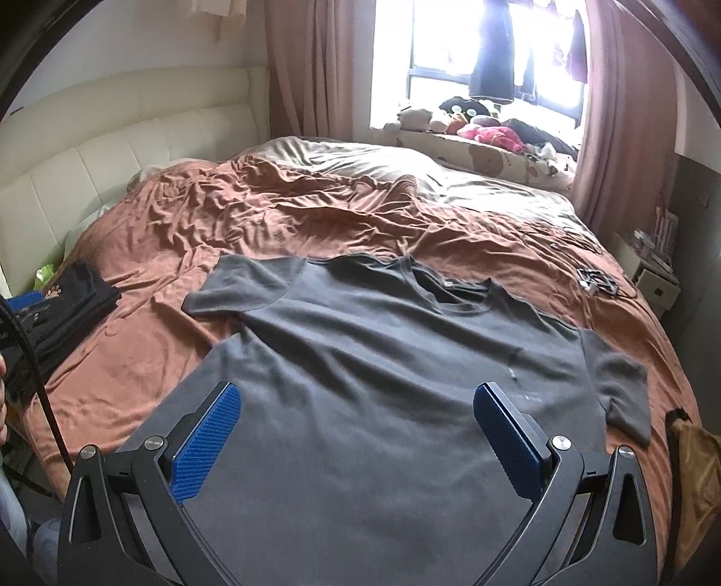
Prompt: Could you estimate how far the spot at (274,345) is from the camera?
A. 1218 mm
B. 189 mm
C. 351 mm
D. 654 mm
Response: C

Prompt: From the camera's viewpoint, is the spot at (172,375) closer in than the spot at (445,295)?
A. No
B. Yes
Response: B

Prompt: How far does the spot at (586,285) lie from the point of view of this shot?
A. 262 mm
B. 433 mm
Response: B

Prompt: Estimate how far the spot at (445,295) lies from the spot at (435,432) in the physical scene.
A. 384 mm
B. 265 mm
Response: B

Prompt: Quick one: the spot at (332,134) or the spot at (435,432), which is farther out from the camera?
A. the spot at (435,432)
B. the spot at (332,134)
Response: B

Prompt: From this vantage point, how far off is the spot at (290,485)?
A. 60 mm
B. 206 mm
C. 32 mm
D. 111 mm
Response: B

